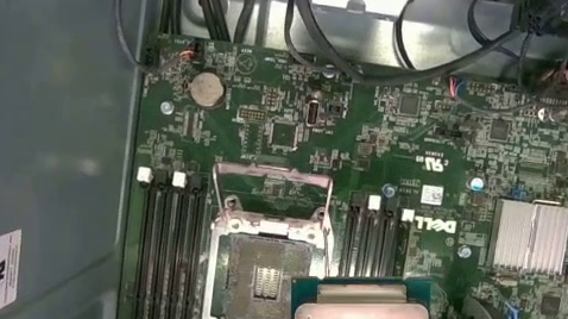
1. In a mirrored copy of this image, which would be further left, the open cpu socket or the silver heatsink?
the silver heatsink
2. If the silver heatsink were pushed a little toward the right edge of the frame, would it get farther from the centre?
yes
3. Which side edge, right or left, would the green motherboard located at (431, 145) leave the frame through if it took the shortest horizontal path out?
right
